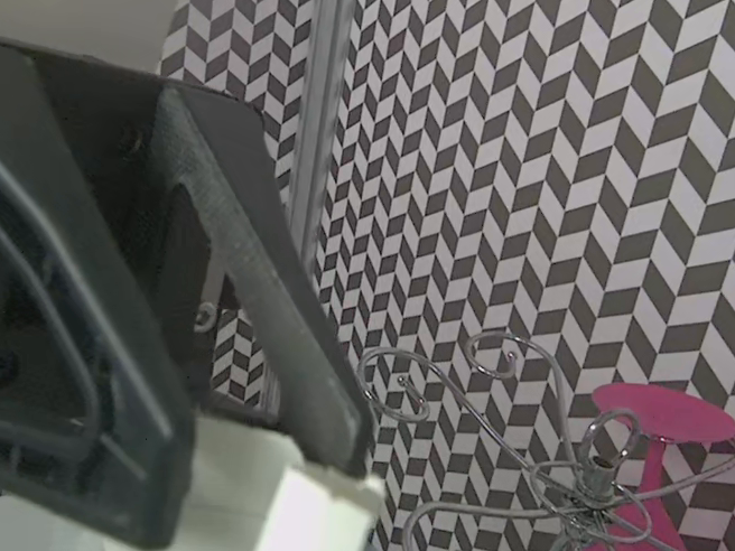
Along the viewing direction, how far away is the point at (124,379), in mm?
The depth is 86 millimetres.
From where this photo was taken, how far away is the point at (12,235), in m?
0.097 metres or so.
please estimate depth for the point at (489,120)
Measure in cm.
64.6 centimetres or so.
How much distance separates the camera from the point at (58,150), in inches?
The depth is 4.1 inches.
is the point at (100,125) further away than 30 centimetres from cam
No
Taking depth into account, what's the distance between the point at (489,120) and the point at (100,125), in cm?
Best guess: 53.9 centimetres.
